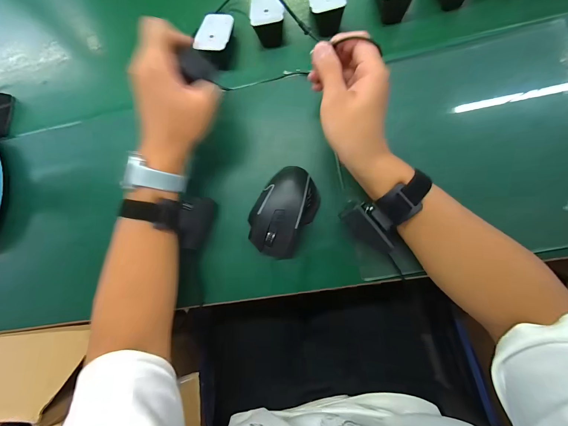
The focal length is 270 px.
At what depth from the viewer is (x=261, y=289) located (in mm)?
369

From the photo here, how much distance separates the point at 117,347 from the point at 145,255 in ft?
0.324

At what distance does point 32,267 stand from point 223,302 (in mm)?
344

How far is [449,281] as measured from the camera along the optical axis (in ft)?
0.966

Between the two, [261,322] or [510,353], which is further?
[261,322]

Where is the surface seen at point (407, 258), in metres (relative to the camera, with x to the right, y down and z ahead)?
(0.150, 0.055, 0.327)

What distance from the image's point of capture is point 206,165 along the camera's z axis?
1.324 ft

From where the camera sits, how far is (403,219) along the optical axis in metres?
0.289

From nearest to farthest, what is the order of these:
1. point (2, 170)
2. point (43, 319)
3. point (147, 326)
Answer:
point (147, 326), point (2, 170), point (43, 319)

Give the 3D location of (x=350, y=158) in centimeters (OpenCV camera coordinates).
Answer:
(7.0, -5.7, 28.2)

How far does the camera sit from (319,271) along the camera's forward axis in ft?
1.180

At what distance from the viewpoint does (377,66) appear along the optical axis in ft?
0.848

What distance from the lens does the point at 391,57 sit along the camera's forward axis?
378 millimetres

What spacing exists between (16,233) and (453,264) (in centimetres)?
61.8

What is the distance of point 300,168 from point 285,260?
0.420 feet

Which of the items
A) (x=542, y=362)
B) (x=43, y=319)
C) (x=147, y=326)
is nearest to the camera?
(x=542, y=362)

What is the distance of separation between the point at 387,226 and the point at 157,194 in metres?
0.266

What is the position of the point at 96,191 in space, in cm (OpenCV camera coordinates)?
(-35.3, -4.0, 50.6)

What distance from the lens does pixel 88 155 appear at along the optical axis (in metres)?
0.487

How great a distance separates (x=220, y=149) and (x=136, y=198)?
0.147 metres

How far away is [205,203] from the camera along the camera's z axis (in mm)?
359

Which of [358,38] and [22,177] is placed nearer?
[358,38]

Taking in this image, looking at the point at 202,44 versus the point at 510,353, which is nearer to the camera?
the point at 510,353
